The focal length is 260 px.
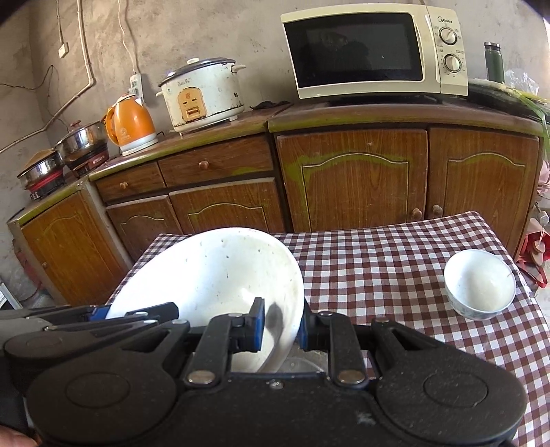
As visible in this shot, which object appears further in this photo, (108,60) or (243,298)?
(108,60)

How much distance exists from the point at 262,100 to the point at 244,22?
383 millimetres

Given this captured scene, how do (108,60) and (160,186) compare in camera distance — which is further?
(108,60)

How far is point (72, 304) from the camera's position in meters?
0.942

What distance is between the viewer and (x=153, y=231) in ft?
2.925

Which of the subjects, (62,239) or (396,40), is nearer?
(396,40)

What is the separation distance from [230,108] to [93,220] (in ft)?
2.371

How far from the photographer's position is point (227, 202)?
2.446 feet

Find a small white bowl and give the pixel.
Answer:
(480, 284)

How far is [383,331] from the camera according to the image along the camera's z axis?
78 millimetres

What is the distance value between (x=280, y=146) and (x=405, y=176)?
1.039 ft

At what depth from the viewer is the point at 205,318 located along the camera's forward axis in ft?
0.593

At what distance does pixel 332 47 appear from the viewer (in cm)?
48.1

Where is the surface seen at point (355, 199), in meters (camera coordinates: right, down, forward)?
(0.203, -0.105, 0.628)

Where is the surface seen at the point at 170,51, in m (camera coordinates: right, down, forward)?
(-0.506, -0.906, 0.898)

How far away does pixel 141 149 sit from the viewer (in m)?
0.812

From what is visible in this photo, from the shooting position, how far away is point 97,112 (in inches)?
45.32

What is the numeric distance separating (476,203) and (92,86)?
6.358 feet

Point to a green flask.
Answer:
(494, 62)
